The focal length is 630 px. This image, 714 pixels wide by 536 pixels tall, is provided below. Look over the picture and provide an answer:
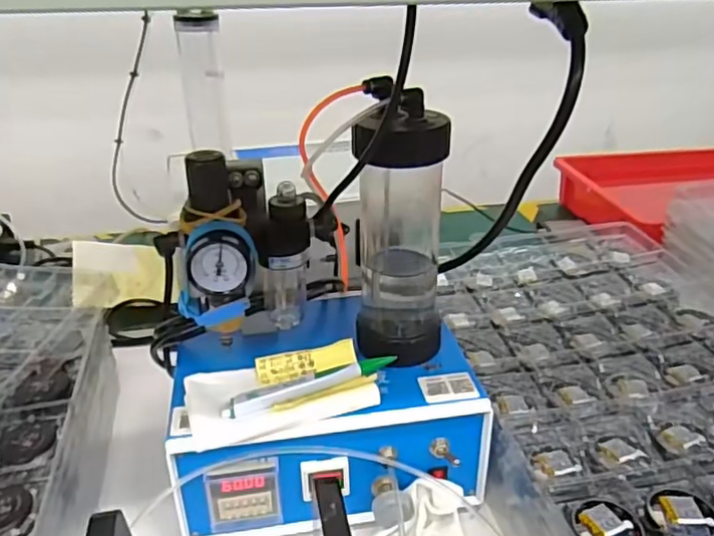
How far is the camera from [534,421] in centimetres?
51.2

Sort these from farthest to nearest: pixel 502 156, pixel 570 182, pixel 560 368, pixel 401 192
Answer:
pixel 502 156
pixel 570 182
pixel 560 368
pixel 401 192

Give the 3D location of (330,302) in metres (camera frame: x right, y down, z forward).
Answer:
(-0.025, 0.033, 0.595)

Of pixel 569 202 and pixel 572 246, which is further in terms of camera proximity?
pixel 569 202

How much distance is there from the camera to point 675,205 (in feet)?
2.638

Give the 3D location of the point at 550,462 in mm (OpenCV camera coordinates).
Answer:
(144, 145, 469)

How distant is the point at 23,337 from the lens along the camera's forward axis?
605mm

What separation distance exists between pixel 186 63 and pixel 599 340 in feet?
1.780

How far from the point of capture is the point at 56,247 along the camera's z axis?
91.0cm

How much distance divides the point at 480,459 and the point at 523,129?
1.756 m

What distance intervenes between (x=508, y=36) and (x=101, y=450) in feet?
5.751

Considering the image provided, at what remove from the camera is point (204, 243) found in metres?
0.410

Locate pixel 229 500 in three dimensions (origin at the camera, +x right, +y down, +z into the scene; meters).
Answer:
(-0.090, 0.163, 0.439)

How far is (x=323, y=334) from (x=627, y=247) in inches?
16.06

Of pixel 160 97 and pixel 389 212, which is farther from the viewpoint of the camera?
pixel 160 97

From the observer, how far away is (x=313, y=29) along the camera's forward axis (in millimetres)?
749

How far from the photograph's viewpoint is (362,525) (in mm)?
453

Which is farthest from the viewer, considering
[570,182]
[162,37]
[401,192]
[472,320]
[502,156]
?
[502,156]

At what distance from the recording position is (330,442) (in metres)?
0.437

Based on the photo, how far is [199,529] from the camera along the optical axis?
448mm

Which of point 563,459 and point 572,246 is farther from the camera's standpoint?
point 572,246

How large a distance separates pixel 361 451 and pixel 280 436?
6.1 cm

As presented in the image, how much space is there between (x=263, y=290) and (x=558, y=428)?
0.259 metres
